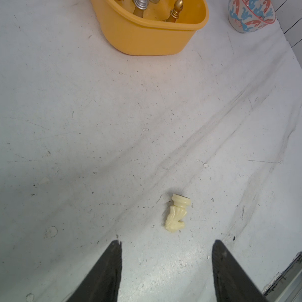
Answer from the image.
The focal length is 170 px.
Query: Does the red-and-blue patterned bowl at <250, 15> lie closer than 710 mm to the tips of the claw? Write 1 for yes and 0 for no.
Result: 1
